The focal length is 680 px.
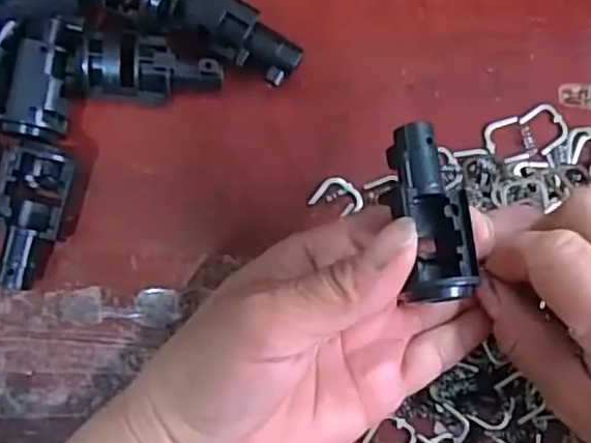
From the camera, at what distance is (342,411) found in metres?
0.213

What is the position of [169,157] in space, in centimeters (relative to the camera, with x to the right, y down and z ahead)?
(-4.9, -2.5, 27.6)

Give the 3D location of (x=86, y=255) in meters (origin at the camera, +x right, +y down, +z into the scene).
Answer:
(-0.080, 0.014, 0.271)

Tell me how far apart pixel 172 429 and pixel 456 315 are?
0.102 m

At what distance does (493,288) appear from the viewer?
225 millimetres

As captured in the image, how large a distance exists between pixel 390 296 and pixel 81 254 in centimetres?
14.0

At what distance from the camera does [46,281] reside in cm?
27.0

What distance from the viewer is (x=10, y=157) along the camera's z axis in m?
0.256

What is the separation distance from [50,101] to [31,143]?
17mm

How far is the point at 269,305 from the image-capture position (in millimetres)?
182

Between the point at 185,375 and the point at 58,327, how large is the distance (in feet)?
0.322

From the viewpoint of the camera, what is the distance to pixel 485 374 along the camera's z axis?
26.1 cm

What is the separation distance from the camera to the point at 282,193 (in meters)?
0.275

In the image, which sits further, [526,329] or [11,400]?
[11,400]

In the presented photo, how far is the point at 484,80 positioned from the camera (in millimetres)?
285

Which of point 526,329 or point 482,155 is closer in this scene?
point 526,329

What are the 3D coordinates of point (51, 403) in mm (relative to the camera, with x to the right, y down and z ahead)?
(-91, 69, 263)

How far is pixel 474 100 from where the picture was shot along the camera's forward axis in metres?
0.283

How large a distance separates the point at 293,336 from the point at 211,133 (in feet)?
0.389

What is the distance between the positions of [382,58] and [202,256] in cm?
11.0
